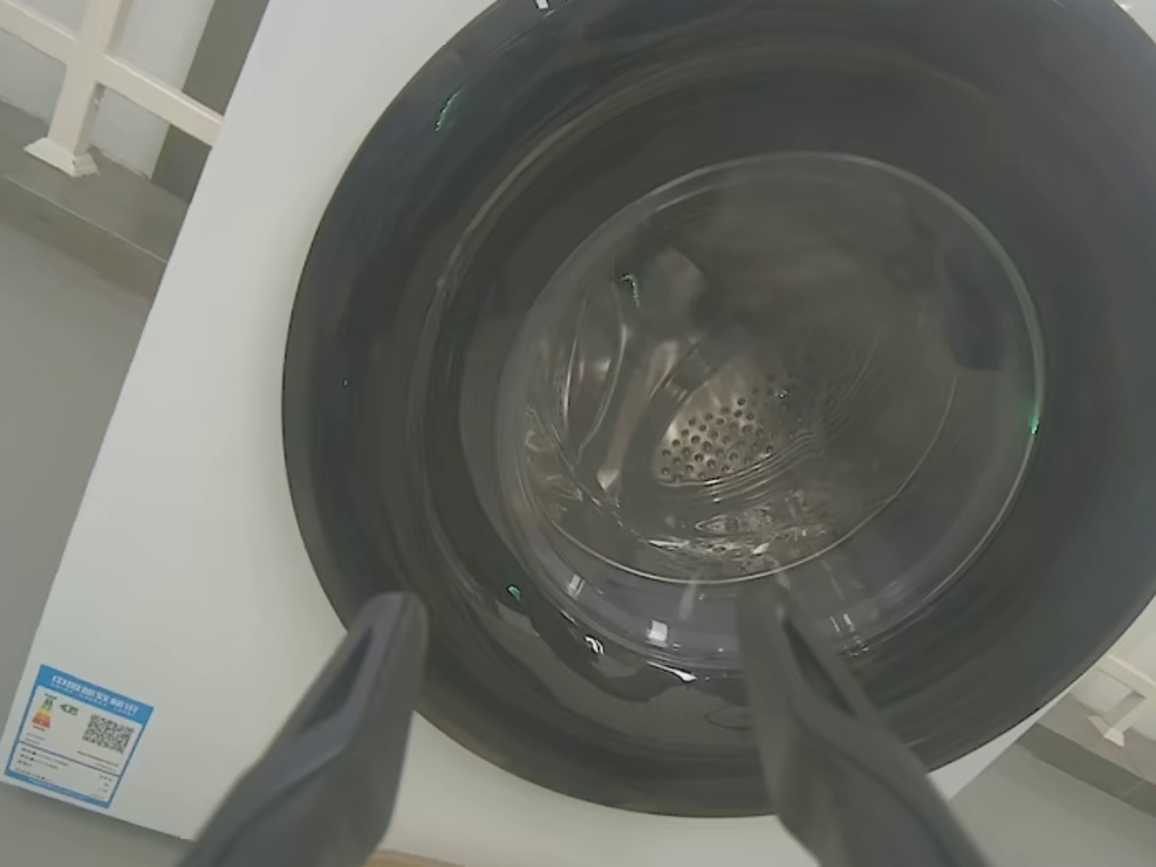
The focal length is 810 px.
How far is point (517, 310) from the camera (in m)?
0.384
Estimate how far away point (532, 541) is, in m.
0.464
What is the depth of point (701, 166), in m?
0.358
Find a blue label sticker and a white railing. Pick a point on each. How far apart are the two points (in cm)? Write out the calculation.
Blue label sticker: at (85, 723), depth ≈ 48.5 cm
White railing: at (85, 53), depth ≈ 108.5 cm
Difference across the image ≈ 87.9 cm
Depth difference = 108.5 - 48.5 = 60.0 cm
Total distance = √(difference across the image² + depth difference²) = √(87.9² + 60.0²) = 106.4 cm
